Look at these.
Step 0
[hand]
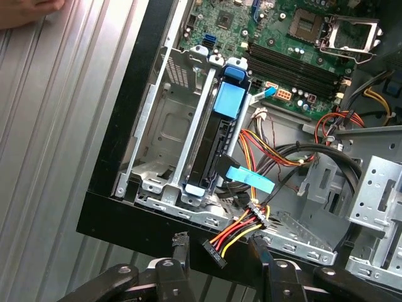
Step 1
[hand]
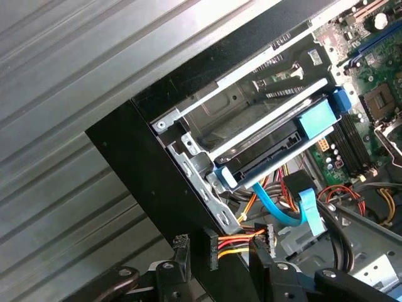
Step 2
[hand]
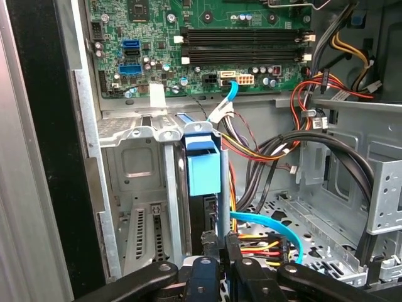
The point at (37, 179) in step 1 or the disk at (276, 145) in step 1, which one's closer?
The disk at (276, 145) in step 1.
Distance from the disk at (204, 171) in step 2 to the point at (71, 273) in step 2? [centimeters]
9.8 cm.
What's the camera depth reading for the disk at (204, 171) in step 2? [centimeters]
16.1 cm.
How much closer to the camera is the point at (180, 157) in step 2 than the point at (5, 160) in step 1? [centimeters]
15.6 cm.
